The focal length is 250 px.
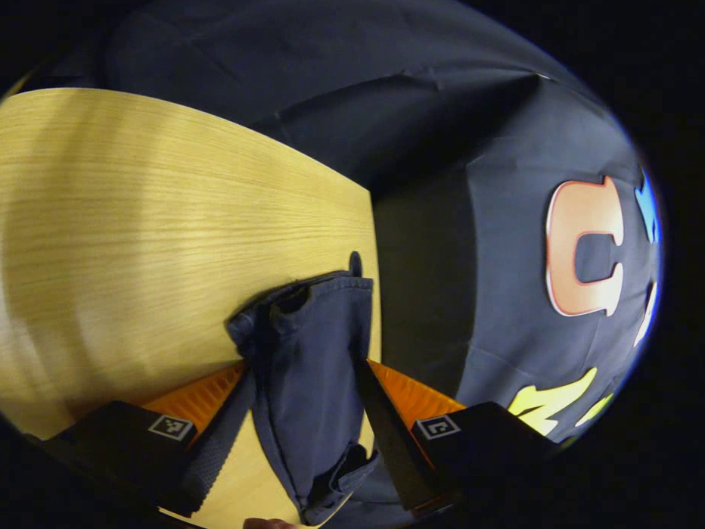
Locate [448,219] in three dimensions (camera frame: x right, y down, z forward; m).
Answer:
(0.165, -0.085, 0.384)

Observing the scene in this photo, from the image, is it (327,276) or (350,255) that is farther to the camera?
(350,255)

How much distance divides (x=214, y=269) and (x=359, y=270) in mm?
242

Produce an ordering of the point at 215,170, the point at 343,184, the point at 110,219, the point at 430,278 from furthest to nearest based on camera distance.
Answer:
1. the point at 430,278
2. the point at 343,184
3. the point at 215,170
4. the point at 110,219

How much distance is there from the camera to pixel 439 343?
421mm

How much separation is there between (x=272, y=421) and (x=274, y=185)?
0.718 ft

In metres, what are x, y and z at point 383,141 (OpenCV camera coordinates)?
(0.069, -0.269, 0.412)

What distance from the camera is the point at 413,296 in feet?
1.448

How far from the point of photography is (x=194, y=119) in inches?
4.01

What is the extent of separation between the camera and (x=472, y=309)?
15.01 inches

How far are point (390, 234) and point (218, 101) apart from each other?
0.453 meters

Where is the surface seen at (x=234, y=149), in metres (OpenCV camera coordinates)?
(-0.080, -0.095, 0.139)

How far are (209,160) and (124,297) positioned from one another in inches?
4.16

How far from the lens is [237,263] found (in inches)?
5.69

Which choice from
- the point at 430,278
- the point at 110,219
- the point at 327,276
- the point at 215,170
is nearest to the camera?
the point at 110,219

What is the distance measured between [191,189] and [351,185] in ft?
0.960

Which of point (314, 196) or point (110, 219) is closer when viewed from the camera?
point (110, 219)

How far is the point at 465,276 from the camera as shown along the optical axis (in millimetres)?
383

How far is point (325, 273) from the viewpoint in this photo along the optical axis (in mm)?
263

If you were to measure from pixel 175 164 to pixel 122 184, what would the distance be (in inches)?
1.44

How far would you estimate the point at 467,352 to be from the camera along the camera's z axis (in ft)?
1.286

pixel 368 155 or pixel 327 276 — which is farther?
pixel 368 155

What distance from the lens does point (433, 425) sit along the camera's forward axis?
0.069 metres
